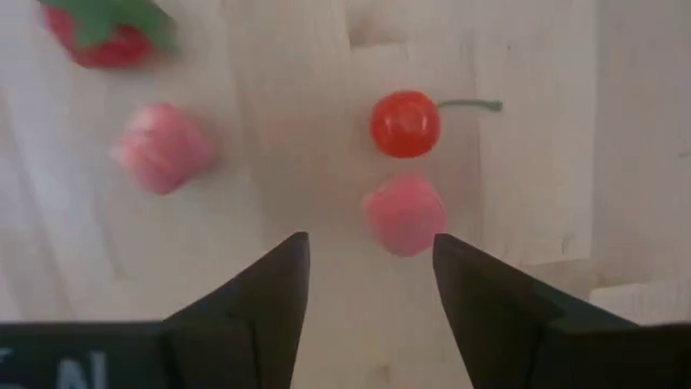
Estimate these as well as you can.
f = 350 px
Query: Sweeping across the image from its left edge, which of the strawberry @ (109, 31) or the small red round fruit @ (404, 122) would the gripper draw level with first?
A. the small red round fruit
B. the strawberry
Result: B.
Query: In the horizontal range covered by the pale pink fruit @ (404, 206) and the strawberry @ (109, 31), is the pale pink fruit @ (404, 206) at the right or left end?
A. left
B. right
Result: B.
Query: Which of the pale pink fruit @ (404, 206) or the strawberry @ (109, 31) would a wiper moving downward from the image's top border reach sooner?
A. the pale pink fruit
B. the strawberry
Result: B.
